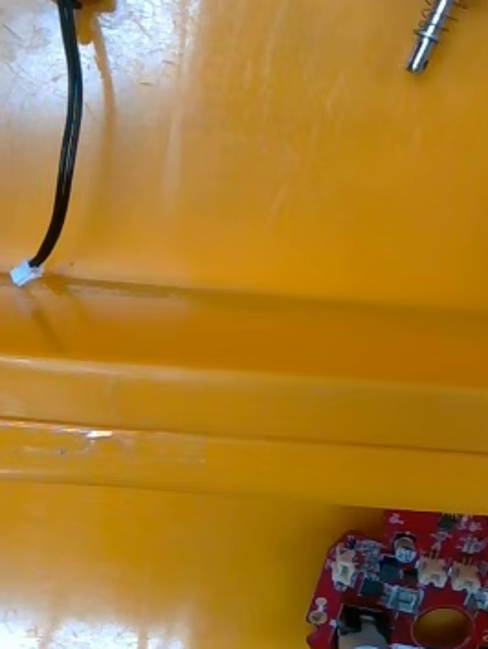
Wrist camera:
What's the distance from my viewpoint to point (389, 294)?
around 216 mm

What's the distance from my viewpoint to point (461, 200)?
around 210 mm

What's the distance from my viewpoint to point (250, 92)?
around 205 mm

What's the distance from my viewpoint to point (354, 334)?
around 190 mm

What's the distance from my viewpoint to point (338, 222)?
around 212 mm

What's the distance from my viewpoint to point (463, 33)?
around 200 mm

